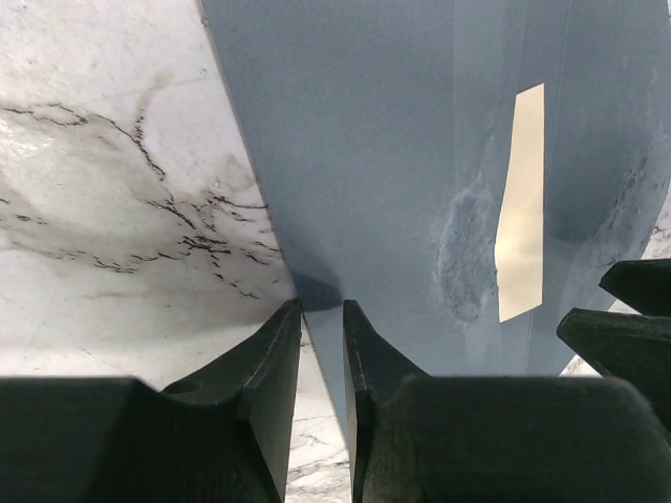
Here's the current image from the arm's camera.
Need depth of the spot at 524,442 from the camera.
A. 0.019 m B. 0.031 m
B
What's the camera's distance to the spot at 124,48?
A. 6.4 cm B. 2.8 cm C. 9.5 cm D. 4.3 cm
C
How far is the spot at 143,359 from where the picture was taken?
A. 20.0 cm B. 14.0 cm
B
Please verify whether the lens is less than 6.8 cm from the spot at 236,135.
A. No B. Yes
A
